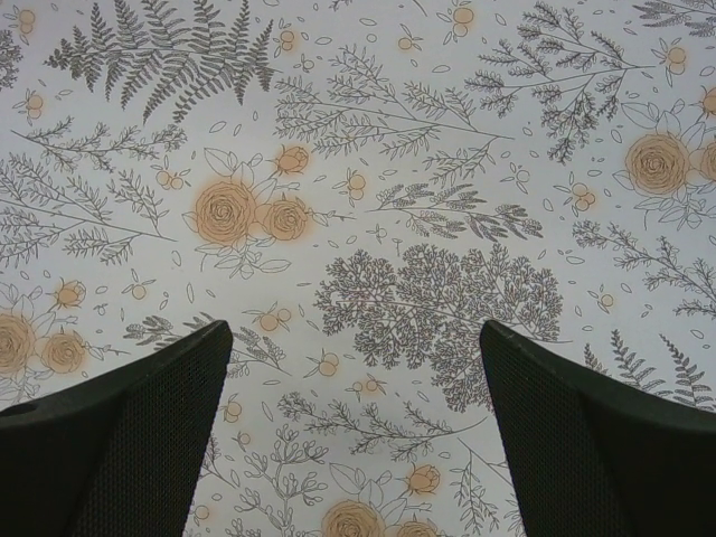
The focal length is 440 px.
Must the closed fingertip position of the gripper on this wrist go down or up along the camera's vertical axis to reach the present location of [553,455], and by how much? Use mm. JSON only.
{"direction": "down", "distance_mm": 20}

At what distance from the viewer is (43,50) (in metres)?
0.297

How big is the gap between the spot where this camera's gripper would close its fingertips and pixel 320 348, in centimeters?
13.7

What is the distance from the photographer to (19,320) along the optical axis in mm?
290

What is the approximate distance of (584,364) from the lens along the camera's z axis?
27.3cm

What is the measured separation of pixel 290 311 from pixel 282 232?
0.052 m

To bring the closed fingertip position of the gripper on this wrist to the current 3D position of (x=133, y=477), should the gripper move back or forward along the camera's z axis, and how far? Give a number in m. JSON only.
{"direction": "back", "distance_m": 0.063}

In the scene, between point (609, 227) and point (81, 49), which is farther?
point (81, 49)

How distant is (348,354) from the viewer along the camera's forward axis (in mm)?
280

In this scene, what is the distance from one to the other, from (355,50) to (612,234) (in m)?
0.204

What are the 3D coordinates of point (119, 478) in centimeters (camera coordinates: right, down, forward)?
(-4.5, 3.8, 8.1)

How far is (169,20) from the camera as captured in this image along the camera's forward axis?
29.4 centimetres

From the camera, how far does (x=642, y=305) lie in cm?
27.3

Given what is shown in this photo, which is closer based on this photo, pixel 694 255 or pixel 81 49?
pixel 694 255

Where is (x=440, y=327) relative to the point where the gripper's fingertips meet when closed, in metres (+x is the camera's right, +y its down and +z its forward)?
(0.053, 0.015, 0.129)

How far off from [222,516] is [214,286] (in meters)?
0.147

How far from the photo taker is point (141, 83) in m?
0.294

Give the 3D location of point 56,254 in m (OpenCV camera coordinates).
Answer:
(-0.202, -0.013, 0.291)

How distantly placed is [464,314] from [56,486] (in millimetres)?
241

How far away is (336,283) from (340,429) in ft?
0.303

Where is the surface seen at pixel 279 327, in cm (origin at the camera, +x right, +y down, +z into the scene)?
(-5.1, 3.5, 28.3)

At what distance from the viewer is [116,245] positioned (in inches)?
11.40

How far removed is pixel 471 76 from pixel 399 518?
11.27 inches

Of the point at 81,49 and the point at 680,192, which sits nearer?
the point at 680,192

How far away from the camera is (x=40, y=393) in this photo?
0.288m
